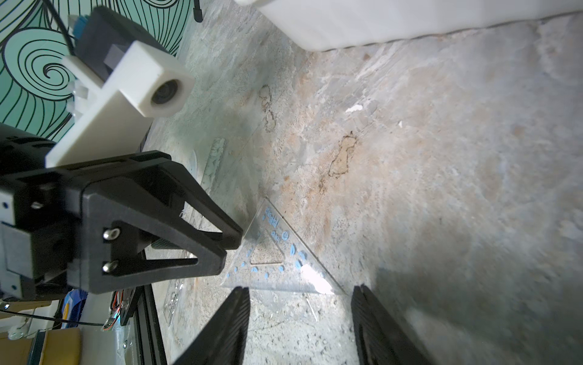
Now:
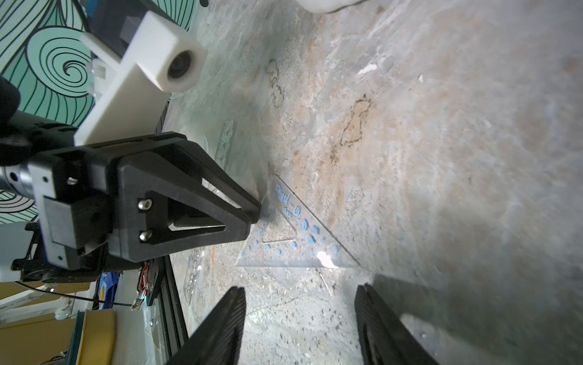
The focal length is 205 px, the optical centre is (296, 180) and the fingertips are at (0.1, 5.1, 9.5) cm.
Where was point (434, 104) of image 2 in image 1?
[411, 148]
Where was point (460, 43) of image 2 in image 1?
[433, 98]
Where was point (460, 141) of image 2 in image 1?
[432, 185]
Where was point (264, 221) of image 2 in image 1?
[252, 242]
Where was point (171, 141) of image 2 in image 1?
[154, 162]
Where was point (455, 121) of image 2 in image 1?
[429, 166]
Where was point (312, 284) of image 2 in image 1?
[299, 308]
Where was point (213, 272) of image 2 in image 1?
[197, 291]
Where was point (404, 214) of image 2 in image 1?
[384, 246]
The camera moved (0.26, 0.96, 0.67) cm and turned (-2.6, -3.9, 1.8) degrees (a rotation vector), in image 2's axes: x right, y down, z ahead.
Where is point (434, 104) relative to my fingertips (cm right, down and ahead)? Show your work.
Match in image 1: (411, 148)
Lens distortion: small, but non-square pixels can throw off triangulation
Depth by eye ≈ 8.5 cm
Right of the camera ≈ 5.7 cm
Down from the camera ≈ -2.9 cm
Offset = (right, down, depth) − fingertips = (5.7, -2.9, 8.5) − (0.1, 5.1, 9.5) = (5.6, -8.0, -1.0) cm
If I closed now, would that point be between the fingertips? no
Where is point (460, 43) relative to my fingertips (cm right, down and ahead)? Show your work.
Match in image 1: (433, 98)
Lens distortion: small
Corrected for the turn = (433, 98) rotated by (2.6, 3.9, -1.8) degrees = (454, 78)
Disparity in y = 78 − 43 = 35 px
Pixels from centre = 78 − 180 = -102 px
Depth = (focal length × move down − pixels from centre × move ahead) ÷ disparity = (205 × 0.96 − (-102) × 0.67) ÷ 35 = (196.8 − (-68.34)) ÷ 35 = 265.14 ÷ 35 = 7.6 cm
Right of the camera ≈ 6.1 cm
Down from the camera ≈ -4.7 cm
Offset = (right, down, depth) − fingertips = (6.1, -4.7, 7.6) − (0.1, 5.1, 9.5) = (6.0, -9.8, -1.9) cm
If I closed now, would that point be between the fingertips? no
